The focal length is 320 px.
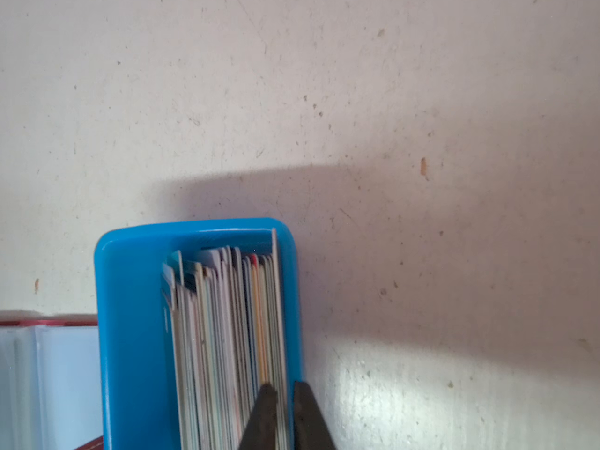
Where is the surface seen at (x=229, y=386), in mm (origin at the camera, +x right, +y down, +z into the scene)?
(-28, 59, 122)

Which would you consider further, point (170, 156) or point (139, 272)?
point (170, 156)

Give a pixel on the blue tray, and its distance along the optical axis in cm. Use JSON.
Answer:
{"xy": [131, 355], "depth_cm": 12.7}

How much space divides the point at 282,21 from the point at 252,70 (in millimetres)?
27

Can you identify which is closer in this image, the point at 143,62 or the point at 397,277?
the point at 397,277

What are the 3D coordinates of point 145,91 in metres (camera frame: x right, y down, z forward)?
(-0.092, -0.074, 0.179)

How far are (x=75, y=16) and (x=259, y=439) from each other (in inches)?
9.85

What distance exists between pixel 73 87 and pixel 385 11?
7.51 inches

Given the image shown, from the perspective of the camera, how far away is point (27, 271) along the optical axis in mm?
202

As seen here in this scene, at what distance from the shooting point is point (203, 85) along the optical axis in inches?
6.70

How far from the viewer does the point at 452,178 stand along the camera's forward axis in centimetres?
14.2

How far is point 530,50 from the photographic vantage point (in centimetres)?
13.5

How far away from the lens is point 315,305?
0.155m

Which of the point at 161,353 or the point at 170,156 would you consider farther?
the point at 170,156

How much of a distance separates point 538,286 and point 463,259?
1.13 inches

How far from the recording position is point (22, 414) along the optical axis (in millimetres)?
193

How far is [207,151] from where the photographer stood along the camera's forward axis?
0.557 feet

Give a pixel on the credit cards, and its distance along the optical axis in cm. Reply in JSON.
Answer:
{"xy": [224, 355], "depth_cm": 12.3}

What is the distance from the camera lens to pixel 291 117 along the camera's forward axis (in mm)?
159
